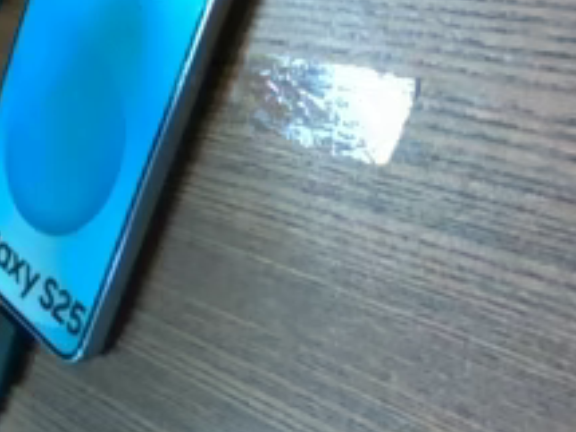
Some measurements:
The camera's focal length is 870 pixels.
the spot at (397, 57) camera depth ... 7.1 inches
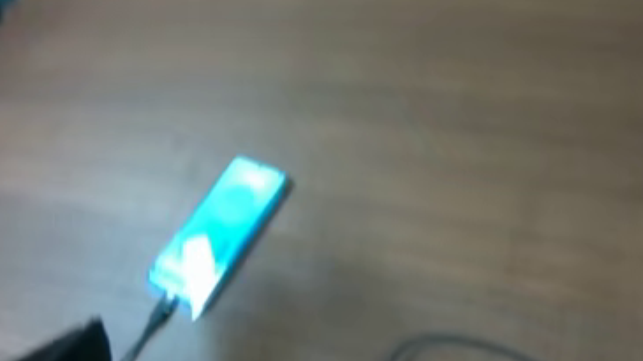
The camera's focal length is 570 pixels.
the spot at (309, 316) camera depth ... 18.8 inches
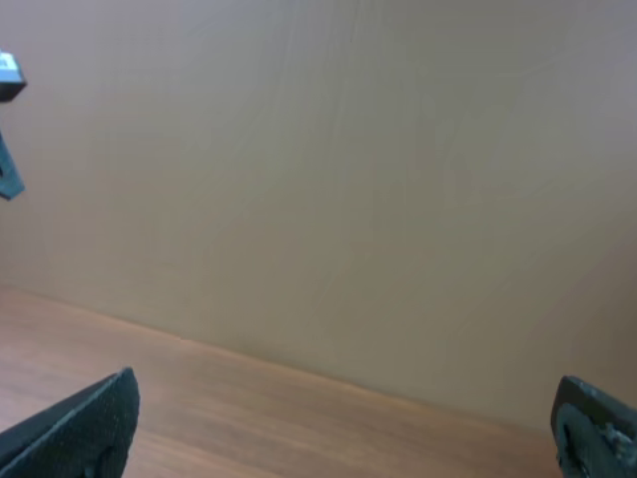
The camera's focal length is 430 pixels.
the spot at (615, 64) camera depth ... 20.2 inches
